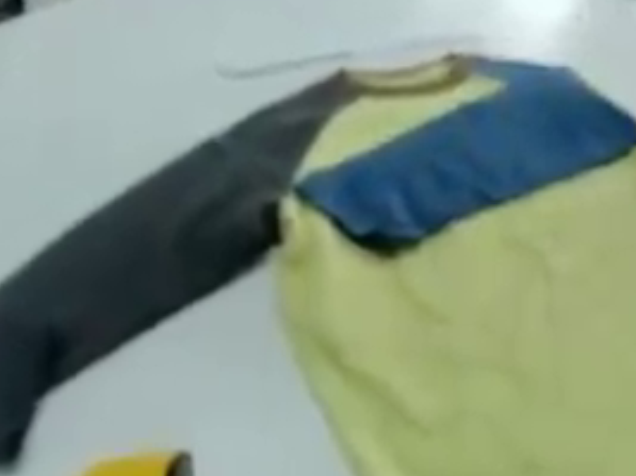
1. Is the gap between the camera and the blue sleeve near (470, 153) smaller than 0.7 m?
yes
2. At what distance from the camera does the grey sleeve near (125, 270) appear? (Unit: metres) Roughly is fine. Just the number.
0.29
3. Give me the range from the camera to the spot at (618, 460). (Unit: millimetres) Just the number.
177
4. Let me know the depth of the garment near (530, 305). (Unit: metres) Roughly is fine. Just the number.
0.25
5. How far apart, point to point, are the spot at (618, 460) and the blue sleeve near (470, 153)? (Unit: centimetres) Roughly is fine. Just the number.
23
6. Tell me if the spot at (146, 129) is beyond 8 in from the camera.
yes
